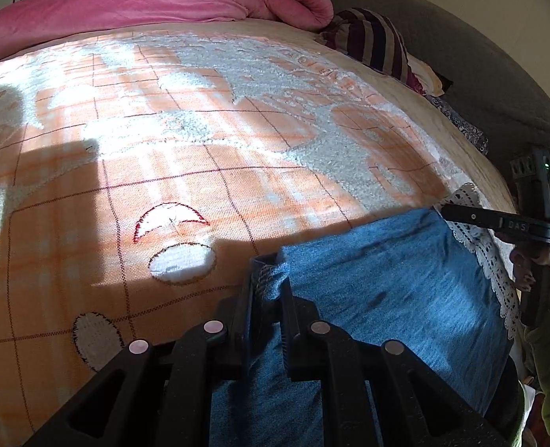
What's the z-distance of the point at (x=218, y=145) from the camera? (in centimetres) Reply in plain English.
Along the camera's viewing axis, the point at (x=218, y=145) is 17.6cm out.
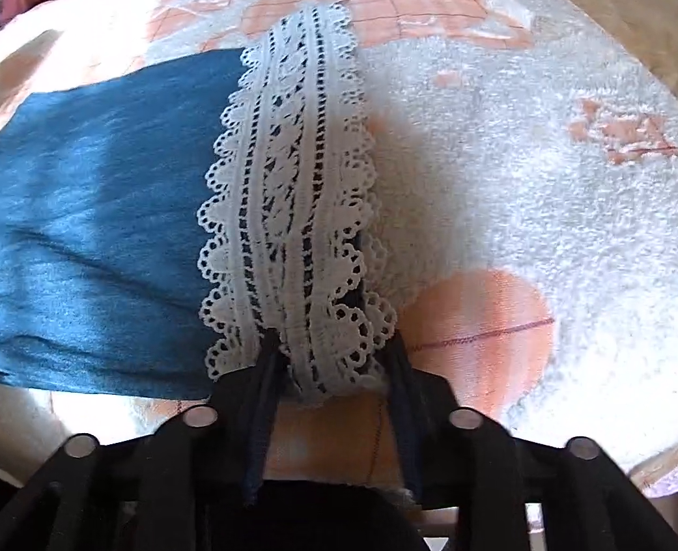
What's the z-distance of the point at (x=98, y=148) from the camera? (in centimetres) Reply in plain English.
Along the camera's viewing axis, the point at (x=98, y=148) is 19.6cm out.
